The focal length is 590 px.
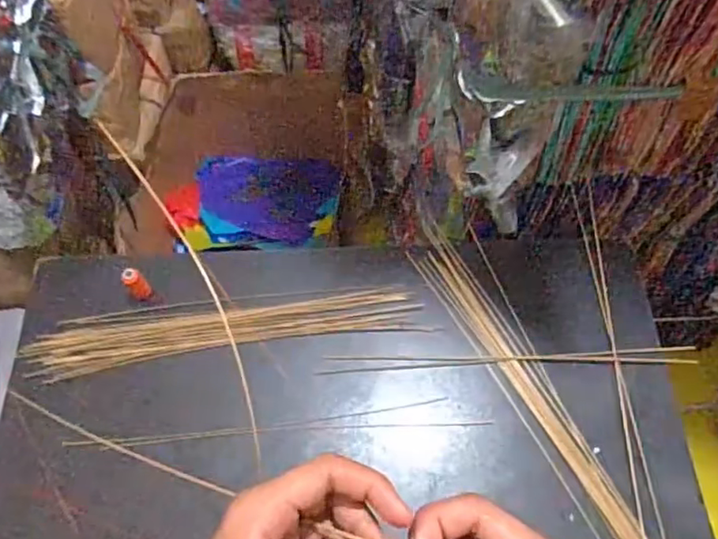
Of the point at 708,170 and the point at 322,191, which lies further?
the point at 322,191

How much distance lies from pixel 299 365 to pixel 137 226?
25.84 inches

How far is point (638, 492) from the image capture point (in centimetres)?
65.4

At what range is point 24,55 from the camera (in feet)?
2.59

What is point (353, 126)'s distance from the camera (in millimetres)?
1521

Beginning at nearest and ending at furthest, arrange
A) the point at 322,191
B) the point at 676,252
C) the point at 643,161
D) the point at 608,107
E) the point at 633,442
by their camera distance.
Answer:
the point at 633,442
the point at 608,107
the point at 643,161
the point at 676,252
the point at 322,191

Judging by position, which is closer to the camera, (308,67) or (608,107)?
(608,107)

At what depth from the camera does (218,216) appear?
144.6 cm

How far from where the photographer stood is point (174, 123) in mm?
1390

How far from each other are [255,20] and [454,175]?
0.93 metres

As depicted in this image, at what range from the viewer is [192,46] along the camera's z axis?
1.59 metres

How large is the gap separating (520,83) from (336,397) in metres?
0.44

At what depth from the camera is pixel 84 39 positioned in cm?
109.9

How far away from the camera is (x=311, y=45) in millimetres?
1599

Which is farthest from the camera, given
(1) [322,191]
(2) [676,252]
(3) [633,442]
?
(1) [322,191]

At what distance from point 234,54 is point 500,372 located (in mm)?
1266

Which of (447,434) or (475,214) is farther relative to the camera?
(475,214)

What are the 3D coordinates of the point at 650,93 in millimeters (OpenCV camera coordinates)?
(360, -217, 746)

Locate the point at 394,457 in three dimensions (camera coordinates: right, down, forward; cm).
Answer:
(4.0, 21.4, 67.2)

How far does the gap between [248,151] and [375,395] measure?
96.0cm

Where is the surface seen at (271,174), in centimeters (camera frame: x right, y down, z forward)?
(-22.6, -24.4, 150.0)

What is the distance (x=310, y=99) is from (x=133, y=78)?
0.43 m

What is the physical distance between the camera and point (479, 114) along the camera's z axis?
30.26 inches
